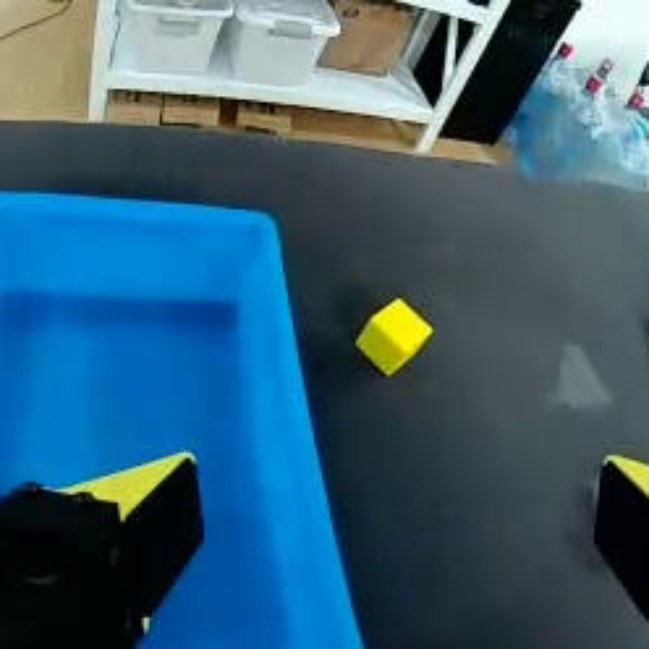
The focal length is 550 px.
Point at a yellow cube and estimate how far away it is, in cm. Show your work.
Pixel: (399, 331)
Opposite edges: (370, 359), (418, 311)
Size in pixels = sqrt((418 - 370)^2 + (359 - 311)^2) = 68 px
Physical size: about 4.2 cm
Depth = focal length * physical size / size in pixels = 550 * 4.2 / 68 = 34.0 cm
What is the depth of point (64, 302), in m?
0.277
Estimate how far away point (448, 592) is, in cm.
25.8
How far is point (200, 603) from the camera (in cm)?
20.8
